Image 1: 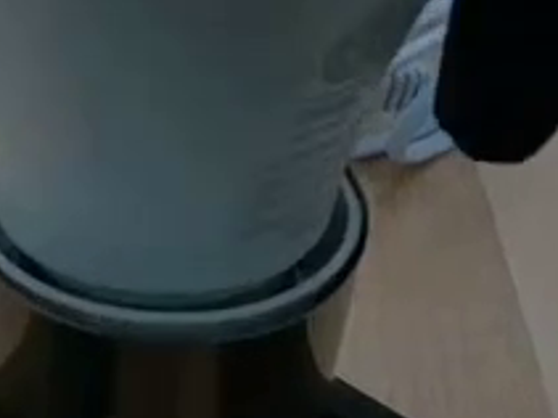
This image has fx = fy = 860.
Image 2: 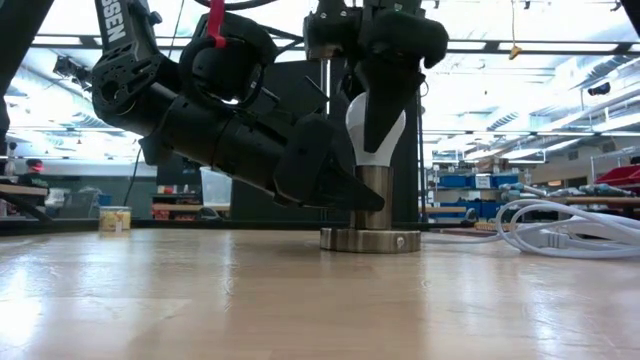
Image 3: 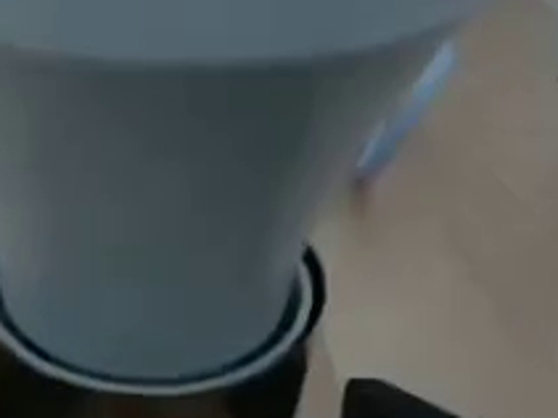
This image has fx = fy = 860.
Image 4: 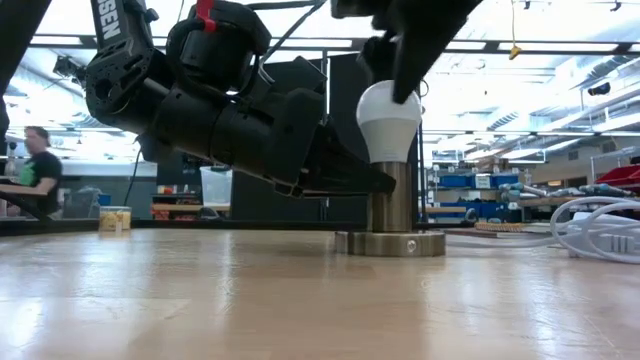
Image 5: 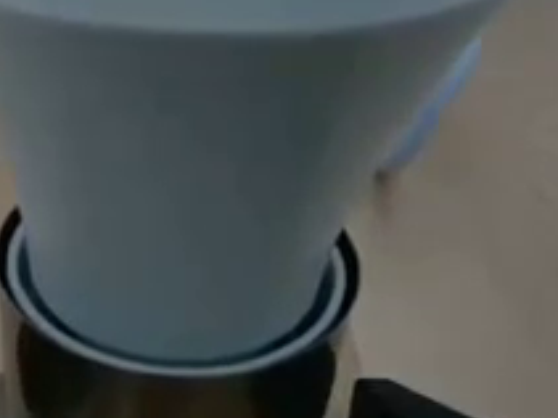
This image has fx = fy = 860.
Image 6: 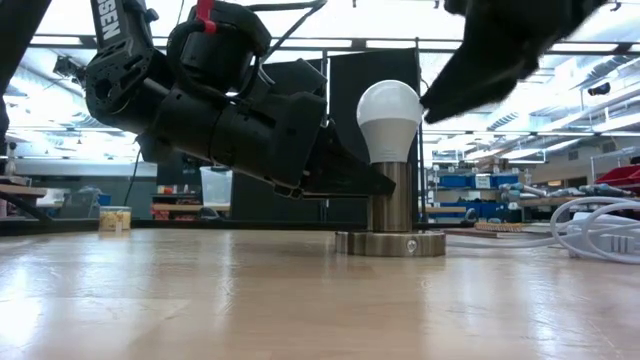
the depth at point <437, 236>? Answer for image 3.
Close to 254 mm.

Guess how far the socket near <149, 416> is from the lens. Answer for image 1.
Roughly 74 mm.

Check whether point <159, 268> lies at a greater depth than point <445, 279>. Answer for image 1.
Nope

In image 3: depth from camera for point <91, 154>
Roughly 67 mm from the viewpoint.

